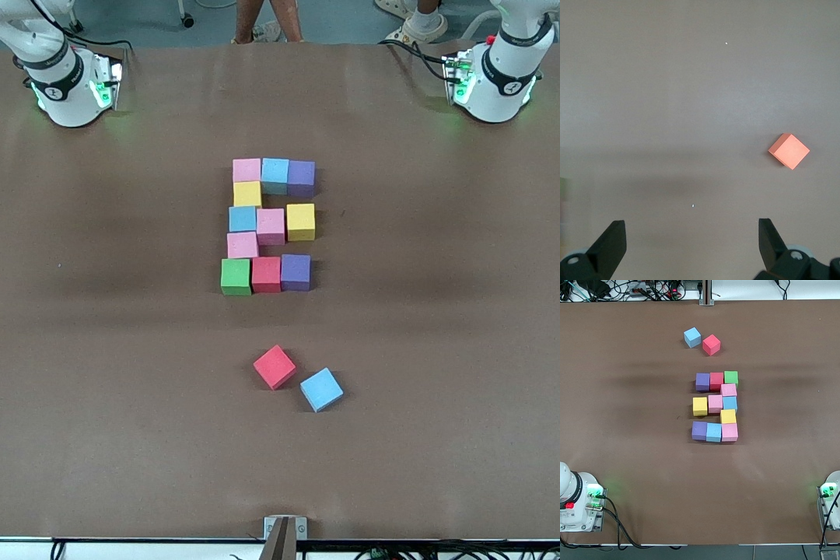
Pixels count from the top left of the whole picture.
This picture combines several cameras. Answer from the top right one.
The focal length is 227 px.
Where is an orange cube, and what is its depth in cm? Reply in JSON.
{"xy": [788, 151], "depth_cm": 52.8}
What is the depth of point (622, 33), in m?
0.577
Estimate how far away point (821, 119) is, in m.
0.576
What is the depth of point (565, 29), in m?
0.582
